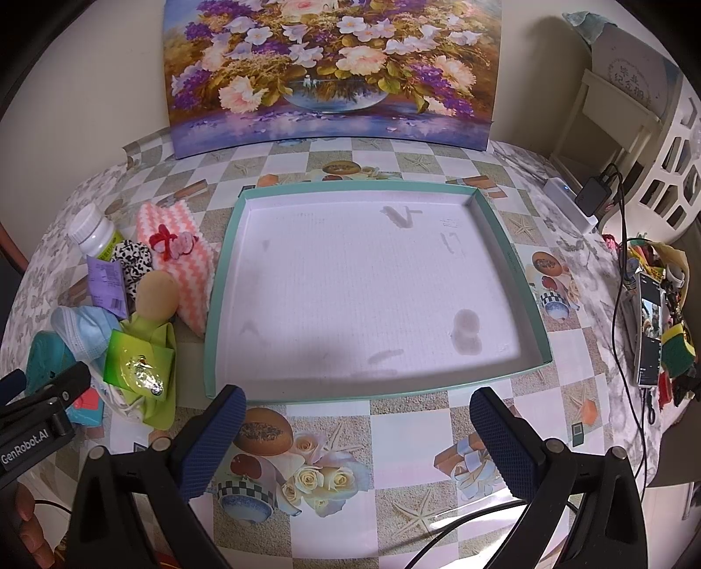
A string stretched from the spot at pixel [486, 324] to the spot at pixel [560, 359] would measure 10.3 centimeters.
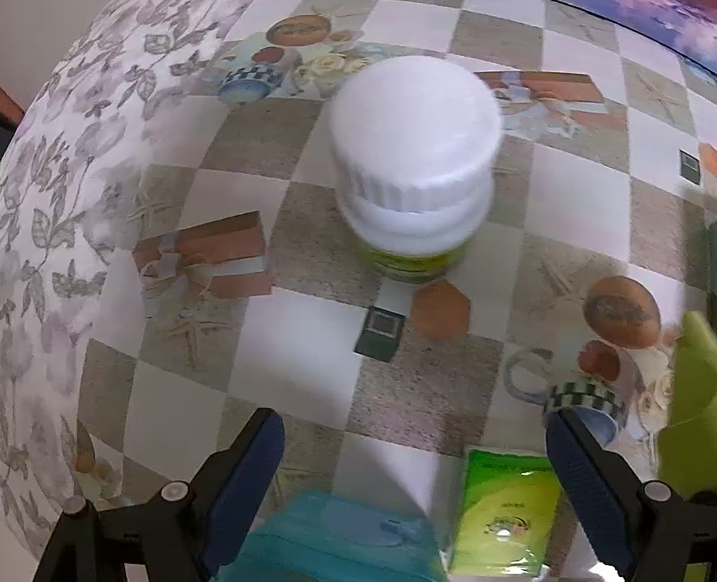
A string stretched from the spot at pixel [539, 529] to the spot at pixel [579, 48] would measure 32.2 centimeters.
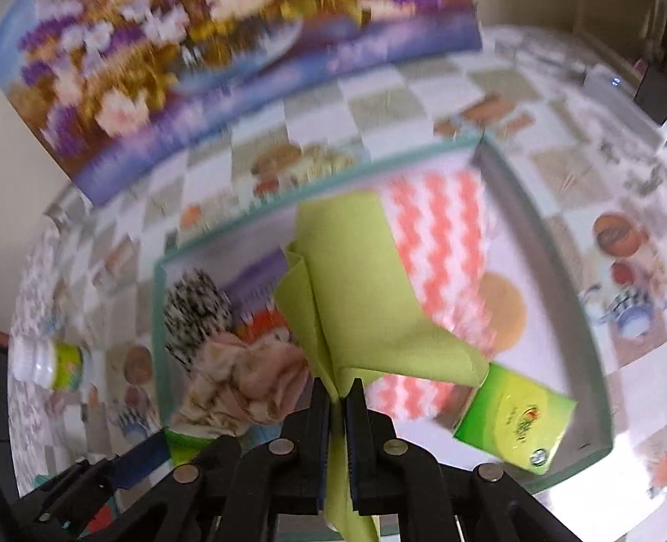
A string stretched from the spot at pixel [163, 374] to the spot at pixel [558, 99] would measure 45.8 centimeters.
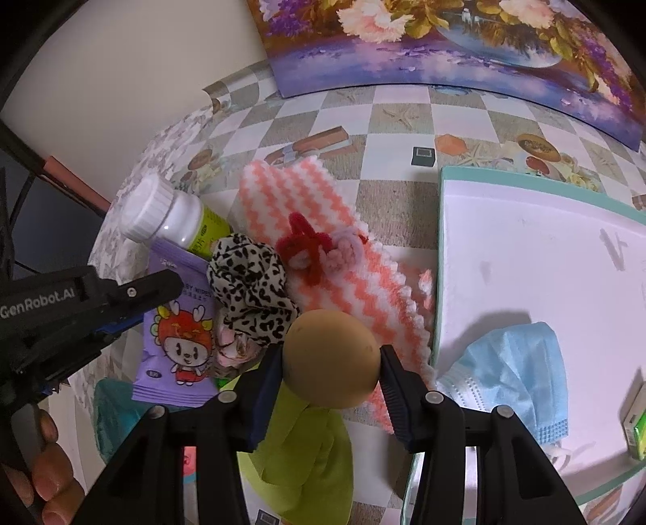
A string stretched from the spot at pixel [475, 437] to the spot at pixel [131, 315] would measure 15.8 centimeters.
